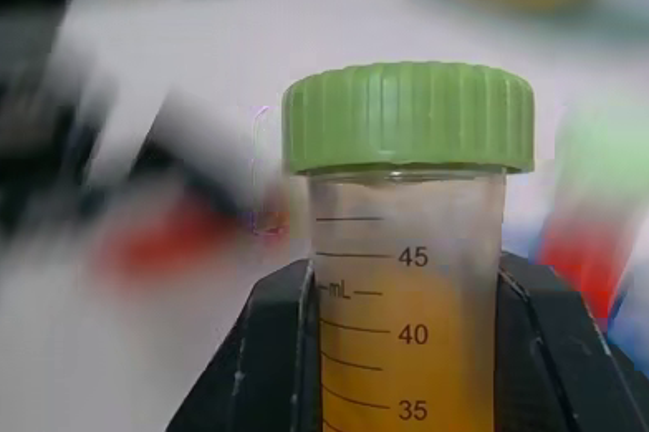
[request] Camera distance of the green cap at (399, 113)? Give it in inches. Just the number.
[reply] 3.1
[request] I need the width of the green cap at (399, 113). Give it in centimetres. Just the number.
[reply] 1.2
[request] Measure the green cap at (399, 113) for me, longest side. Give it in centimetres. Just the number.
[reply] 3.3
